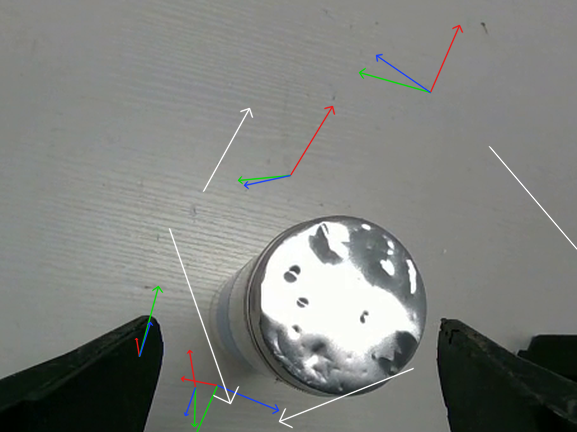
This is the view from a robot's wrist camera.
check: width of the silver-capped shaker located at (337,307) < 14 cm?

yep

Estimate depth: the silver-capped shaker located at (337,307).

around 15.2 cm

